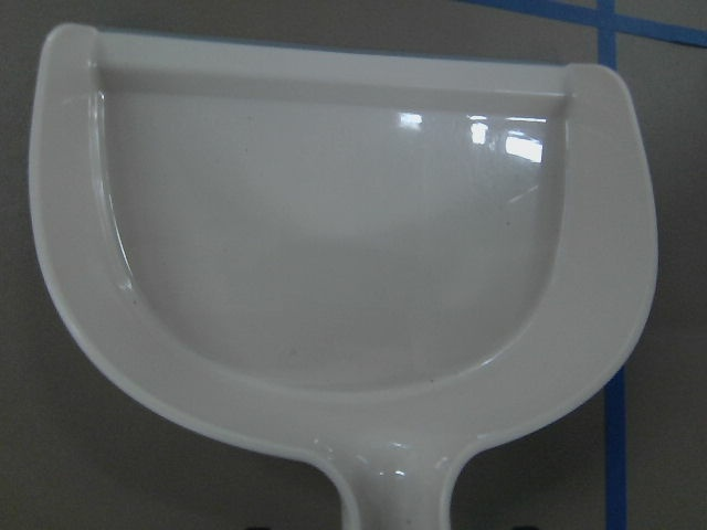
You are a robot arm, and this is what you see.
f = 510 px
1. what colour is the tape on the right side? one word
Blue
2. Is the point at (57, 443) out past 40 cm from the camera? Answer yes or no.
no
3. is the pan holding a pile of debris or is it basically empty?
basically empty
4. If you measured straight from the empty dustpan at (333, 221) to the point at (53, 491) with a ruler, what would you get in centimetres?
15.0 cm
5. Checking: how far is the empty dustpan at (333, 221) from my camera right now in centimetres?
22.2 cm
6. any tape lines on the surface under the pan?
yes, there are
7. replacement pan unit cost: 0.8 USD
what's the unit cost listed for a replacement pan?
0.8 USD
